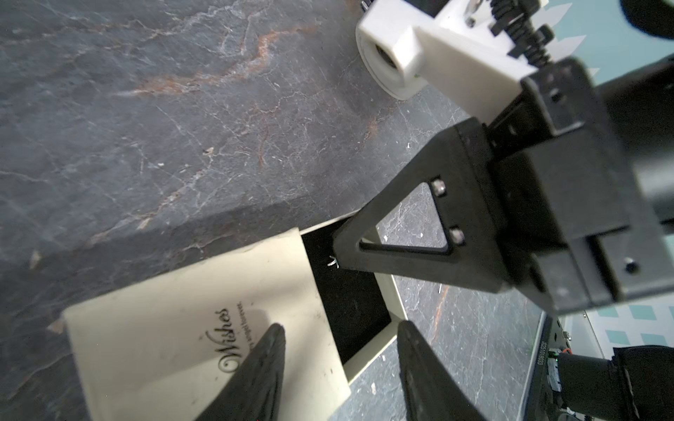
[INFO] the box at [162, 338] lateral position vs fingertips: Left: 5.9 cm.
